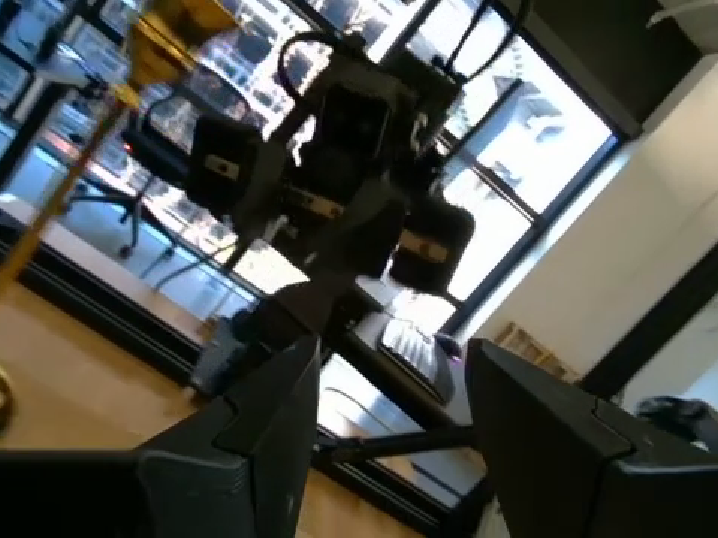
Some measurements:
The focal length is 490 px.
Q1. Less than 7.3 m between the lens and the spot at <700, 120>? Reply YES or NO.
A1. YES

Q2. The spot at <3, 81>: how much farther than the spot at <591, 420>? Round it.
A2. 2.7 m

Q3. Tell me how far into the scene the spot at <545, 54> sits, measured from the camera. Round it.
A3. 3.3 m

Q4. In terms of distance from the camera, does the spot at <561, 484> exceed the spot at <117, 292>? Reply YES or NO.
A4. NO

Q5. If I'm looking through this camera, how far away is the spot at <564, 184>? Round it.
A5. 3.6 m

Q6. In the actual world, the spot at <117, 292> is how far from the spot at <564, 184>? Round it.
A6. 3.5 m

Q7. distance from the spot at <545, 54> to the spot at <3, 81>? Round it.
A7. 3.4 m

